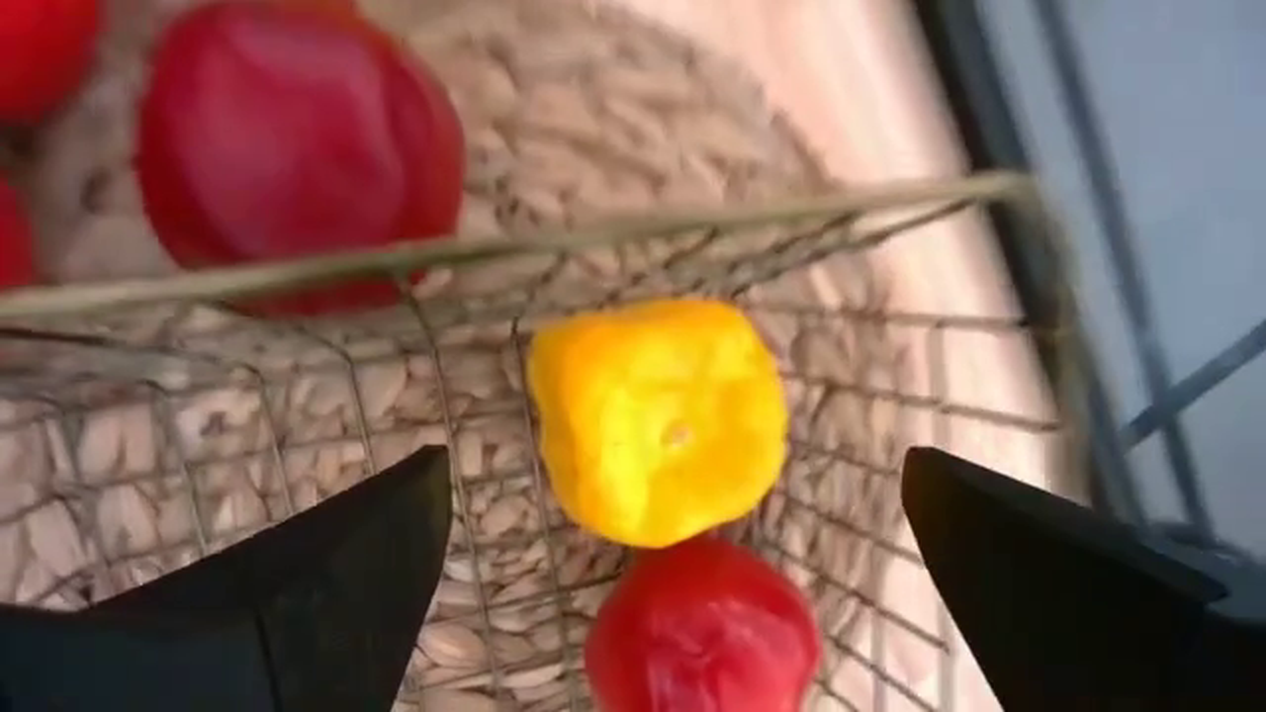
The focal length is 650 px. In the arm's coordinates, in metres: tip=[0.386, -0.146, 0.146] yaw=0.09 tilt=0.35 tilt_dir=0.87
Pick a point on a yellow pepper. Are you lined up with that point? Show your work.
Yellow pepper: pixel (653, 372)
Spot straight below the gripper: (606, 400)
Error right in the image ≈ 0.013 m
Error up in the image ≈ 0.007 m
Image right, in the arm's axes = (cos(yaw), sin(yaw)) = (cos(0.09), sin(0.09)) = (0.996, 0.090)
Image up, in the arm's axes = (-sin(yaw), cos(yaw)) = (-0.090, 0.996)
Move = error right * image right + error up * image up = 0.013 * (0.996, 0.090) + 0.007 * (-0.090, 0.996) = (0.012, 0.008) m
New position = tip + move = (0.386, -0.146) + (0.012, 0.008) = (0.398, -0.138) m
Distance to move = sqrt(0.012^2 + 0.008^2) = 0.014 m
Lined up (within 0.02 m)? 0.014 < 0.02, so yes
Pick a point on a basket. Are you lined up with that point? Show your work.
Basket: pixel (139, 358)
Spot straight below the gripper: (606, 400)
Error right in the image ≈ -0.140 m
Error up in the image ≈ 0.008 m
Image right, in the arm's axes = (cos(yaw), sin(yaw)) = (cos(0.09), sin(0.09)) = (0.996, 0.090)
Image up, in the arm's axes = (-sin(yaw), cos(yaw)) = (-0.090, 0.996)
Move = error right * image right + error up * image up = -0.140 * (0.996, 0.090) + 0.008 * (-0.090, 0.996) = (-0.140, -0.005) m
New position = tip + move = (0.386, -0.146) + (-0.140, -0.005) = (0.246, -0.151) m
Distance to move = sqrt((-0.140)^2 + (-0.005)^2) = 0.140 m
Lined up (within 0.02 m)? 0.140 >= 0.02, so no
